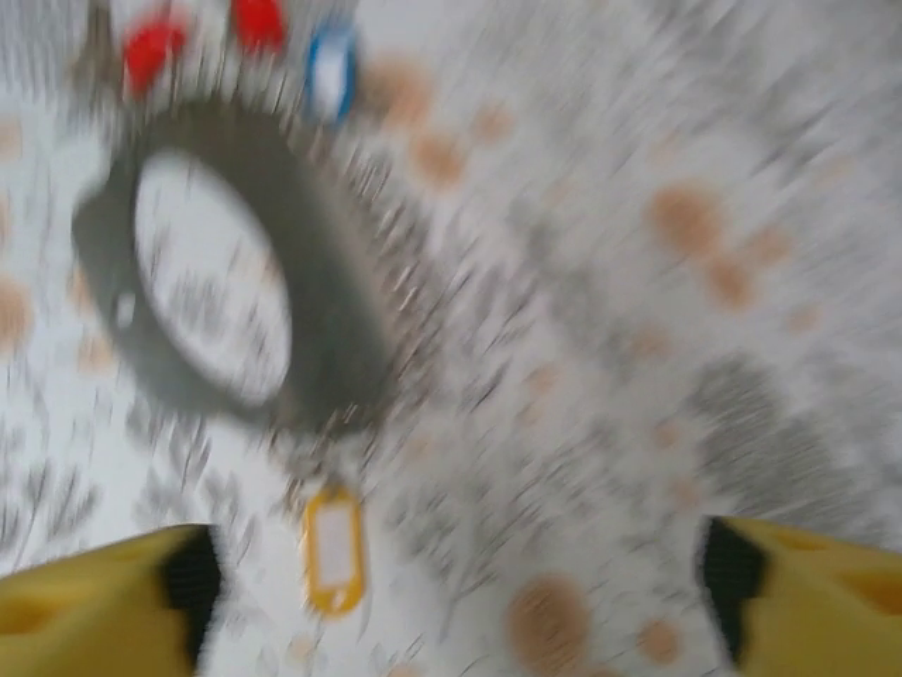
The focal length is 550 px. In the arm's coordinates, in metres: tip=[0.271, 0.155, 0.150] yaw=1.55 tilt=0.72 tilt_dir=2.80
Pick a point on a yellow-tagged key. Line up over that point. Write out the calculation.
Yellow-tagged key: pixel (333, 525)
Spot straight below the gripper: (365, 504)
Offset right in the image ≈ -0.013 m
Offset up in the image ≈ -0.008 m
Image right, in the arm's axes = (cos(yaw), sin(yaw)) = (cos(1.55), sin(1.55)) = (0.021, 1.000)
Image up, in the arm's axes = (-sin(yaw), cos(yaw)) = (-1.000, 0.021)
Move = offset right × image right + offset up × image up = -0.013 × (0.021, 1.000) + (-0.008) × (-1.000, 0.021) = (0.008, -0.013) m
New position = tip + move = (0.271, 0.155) + (0.008, -0.013) = (0.279, 0.142) m
Distance to move = √(0.008² + (-0.013)²) = 0.015 m
Lined up before moving (within 0.02 m)? 0.015 < 0.02, so yes
